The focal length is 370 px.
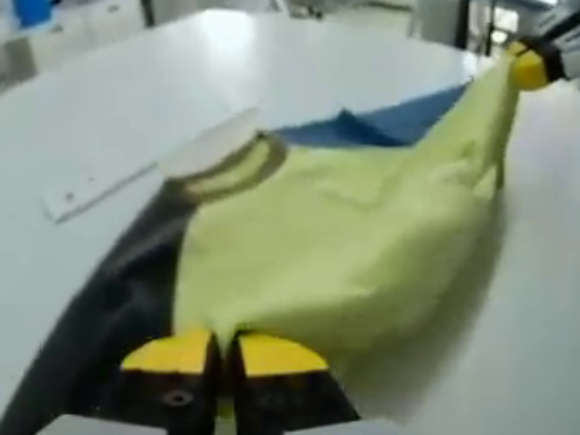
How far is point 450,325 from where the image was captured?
223 mm

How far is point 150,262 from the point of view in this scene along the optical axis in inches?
10.22

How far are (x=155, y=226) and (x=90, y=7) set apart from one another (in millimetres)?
2150

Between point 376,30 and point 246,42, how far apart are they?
0.301 meters

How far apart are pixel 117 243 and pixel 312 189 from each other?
0.556 ft

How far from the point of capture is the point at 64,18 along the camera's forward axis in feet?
5.175

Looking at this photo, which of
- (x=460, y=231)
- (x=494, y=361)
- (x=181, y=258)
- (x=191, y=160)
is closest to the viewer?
(x=460, y=231)

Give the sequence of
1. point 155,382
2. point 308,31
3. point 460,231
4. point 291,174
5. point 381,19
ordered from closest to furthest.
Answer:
1. point 155,382
2. point 460,231
3. point 291,174
4. point 308,31
5. point 381,19

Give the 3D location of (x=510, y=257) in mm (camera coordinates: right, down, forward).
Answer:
(184, 36, 262)

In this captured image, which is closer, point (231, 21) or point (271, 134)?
point (271, 134)

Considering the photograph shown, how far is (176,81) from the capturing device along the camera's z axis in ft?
1.803

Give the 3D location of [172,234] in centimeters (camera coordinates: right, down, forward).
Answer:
(-9.2, 1.4, 27.9)

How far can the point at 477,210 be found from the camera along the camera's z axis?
172 mm

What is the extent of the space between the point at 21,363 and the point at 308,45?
0.682 metres

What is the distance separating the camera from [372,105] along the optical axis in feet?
1.495

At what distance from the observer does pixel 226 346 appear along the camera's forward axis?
11.5 centimetres

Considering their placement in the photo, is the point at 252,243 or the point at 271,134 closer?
the point at 252,243

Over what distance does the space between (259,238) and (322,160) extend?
111 mm

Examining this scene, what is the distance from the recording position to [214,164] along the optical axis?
364 mm

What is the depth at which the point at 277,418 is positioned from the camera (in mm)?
73

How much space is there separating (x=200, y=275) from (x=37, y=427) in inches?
6.11

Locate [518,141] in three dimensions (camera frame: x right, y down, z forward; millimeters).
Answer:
(293, -83, 387)
